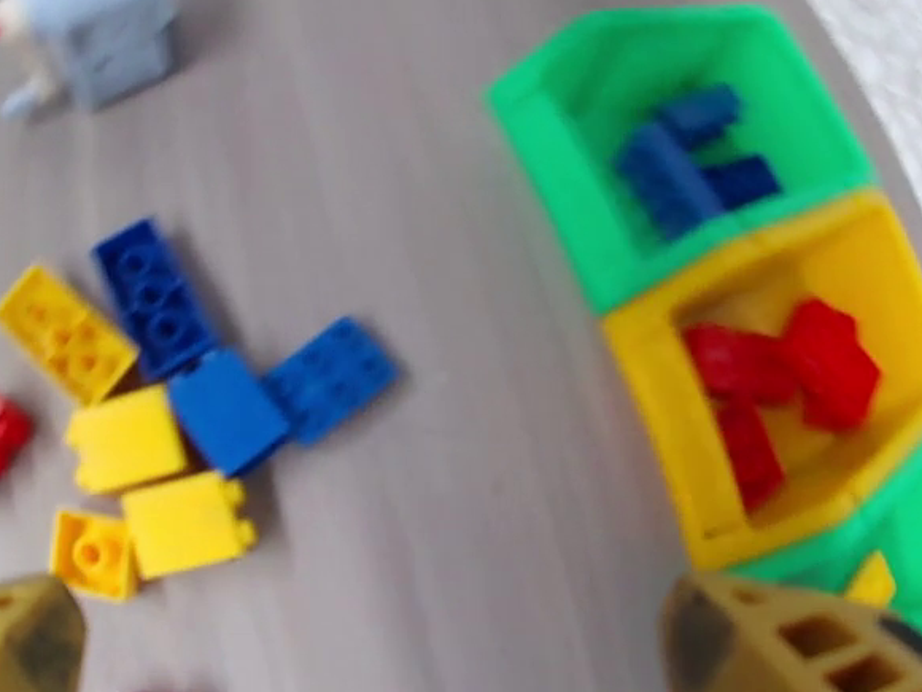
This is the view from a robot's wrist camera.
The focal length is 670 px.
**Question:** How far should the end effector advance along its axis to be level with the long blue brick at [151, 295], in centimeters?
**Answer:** 17.7 cm

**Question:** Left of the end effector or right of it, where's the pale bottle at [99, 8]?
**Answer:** Left

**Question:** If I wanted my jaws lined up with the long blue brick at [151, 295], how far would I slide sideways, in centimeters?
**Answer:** Left: 9.7 cm

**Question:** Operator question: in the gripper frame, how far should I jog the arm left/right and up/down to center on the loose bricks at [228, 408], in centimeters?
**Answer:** Left: 5.9 cm; down: 6.0 cm

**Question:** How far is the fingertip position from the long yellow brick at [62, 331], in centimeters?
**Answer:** 21.3 cm

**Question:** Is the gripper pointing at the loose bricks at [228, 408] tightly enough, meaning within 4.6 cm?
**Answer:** No

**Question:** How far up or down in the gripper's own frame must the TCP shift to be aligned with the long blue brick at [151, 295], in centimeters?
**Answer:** Down: 3.5 cm

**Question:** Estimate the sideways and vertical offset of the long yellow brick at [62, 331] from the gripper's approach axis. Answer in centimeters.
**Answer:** Left: 13.4 cm; down: 4.3 cm

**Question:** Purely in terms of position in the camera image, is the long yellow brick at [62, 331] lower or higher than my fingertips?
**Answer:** Higher

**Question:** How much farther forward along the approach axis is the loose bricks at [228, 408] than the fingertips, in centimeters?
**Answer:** 13.6 cm

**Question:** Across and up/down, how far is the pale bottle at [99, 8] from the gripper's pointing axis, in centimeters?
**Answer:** Left: 12.5 cm; up: 8.2 cm

